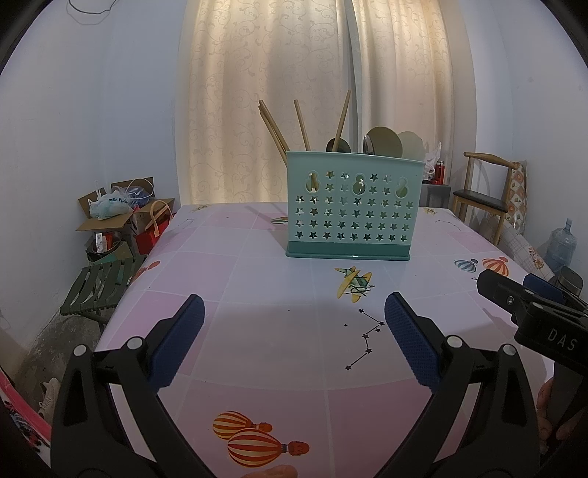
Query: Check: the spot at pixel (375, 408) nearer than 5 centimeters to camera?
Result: no
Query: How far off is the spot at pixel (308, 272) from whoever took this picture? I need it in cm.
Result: 27.9
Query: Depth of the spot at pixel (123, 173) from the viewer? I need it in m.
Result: 1.117
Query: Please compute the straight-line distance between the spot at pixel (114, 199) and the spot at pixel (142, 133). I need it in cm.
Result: 46.0
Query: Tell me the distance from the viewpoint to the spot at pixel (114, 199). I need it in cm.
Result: 88.5
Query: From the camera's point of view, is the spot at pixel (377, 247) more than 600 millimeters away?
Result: no
